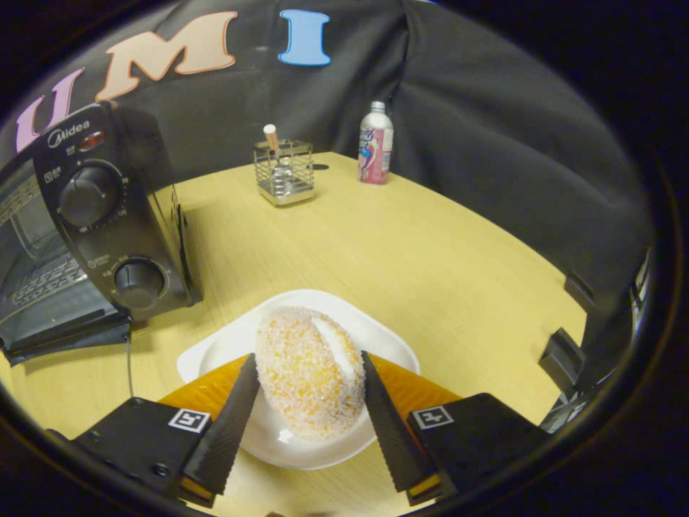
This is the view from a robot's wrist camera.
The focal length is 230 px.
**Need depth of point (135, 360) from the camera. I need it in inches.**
about 4.5 in

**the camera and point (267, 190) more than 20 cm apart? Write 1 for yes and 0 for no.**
1

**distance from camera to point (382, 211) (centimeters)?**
about 33.8 cm

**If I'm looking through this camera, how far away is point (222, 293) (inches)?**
about 7.7 in

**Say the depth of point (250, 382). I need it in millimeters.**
about 103 mm

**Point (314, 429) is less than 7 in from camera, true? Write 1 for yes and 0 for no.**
1

